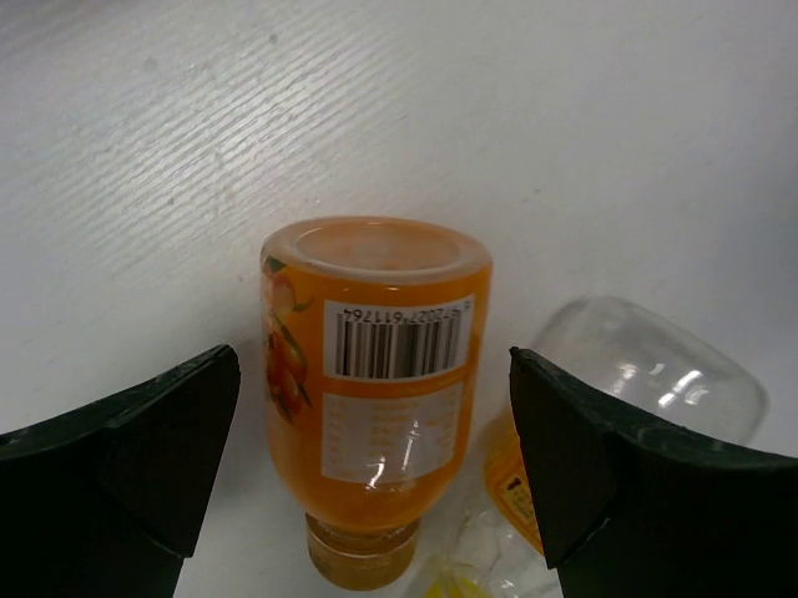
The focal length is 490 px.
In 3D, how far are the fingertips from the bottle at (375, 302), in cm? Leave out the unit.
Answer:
4.3
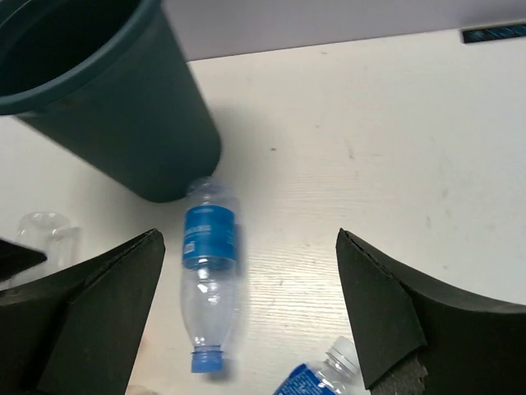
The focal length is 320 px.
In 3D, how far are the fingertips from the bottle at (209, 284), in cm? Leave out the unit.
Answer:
23.1
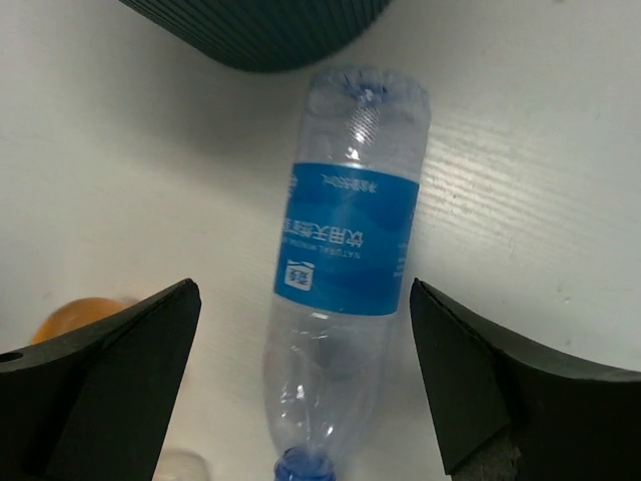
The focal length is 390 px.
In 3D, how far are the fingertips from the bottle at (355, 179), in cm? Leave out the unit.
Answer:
5.7
